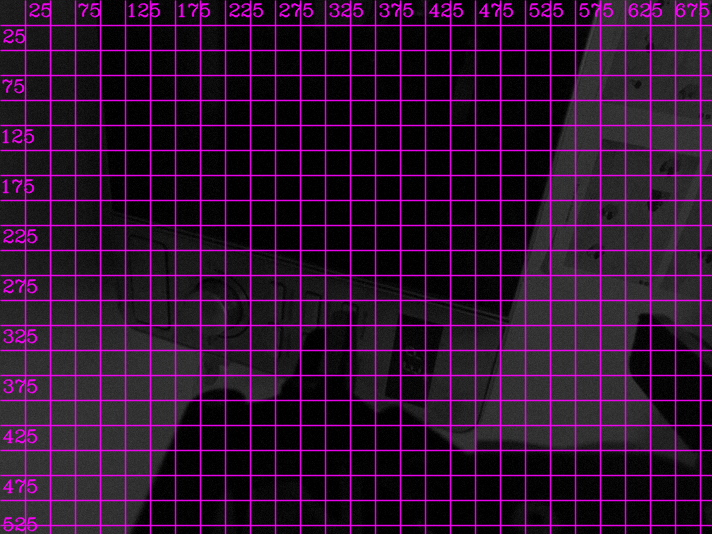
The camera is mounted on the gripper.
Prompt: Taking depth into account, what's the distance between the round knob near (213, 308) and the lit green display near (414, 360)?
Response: 11.8 centimeters.

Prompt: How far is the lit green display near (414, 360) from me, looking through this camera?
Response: 28.7 centimeters.

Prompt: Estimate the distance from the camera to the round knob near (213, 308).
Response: 31.5 centimeters.

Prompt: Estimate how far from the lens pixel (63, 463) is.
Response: 38.7 centimeters.

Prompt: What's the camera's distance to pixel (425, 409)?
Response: 29.6 centimeters.

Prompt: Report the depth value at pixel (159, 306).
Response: 35.1 centimeters.

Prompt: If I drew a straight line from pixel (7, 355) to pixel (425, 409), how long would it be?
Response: 23.6 centimeters.

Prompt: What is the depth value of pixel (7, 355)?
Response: 32.4 centimeters.

